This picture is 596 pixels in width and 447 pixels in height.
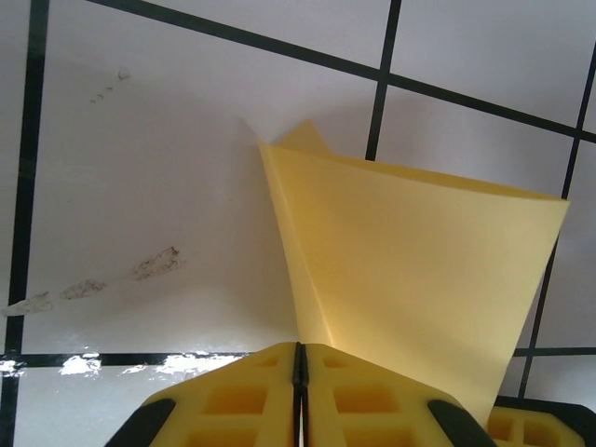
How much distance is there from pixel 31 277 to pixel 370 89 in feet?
0.382

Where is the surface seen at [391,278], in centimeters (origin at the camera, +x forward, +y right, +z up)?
(11.7, 3.0, -1.7)

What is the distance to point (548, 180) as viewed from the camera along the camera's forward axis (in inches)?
6.19

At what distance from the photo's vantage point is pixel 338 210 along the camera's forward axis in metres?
0.118

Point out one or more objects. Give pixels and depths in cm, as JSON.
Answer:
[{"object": "paper", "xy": [419, 251], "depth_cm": 11.5}]

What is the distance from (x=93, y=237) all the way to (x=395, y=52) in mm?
112

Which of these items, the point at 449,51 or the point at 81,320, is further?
the point at 449,51

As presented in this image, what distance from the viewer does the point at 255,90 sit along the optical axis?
11.1 centimetres

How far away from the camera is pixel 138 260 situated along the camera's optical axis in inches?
4.22

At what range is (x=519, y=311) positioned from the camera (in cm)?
10.6

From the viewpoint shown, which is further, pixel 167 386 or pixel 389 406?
pixel 167 386

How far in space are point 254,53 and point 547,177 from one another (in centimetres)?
13.2

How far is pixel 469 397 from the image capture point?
0.371 ft

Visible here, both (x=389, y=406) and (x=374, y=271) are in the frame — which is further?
(x=374, y=271)

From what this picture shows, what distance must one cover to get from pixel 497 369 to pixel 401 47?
0.109 meters

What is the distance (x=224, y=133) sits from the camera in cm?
11.0

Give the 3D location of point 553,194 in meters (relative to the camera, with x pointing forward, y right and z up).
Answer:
(0.159, 0.112, 0.014)

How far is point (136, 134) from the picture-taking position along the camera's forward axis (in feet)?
0.336
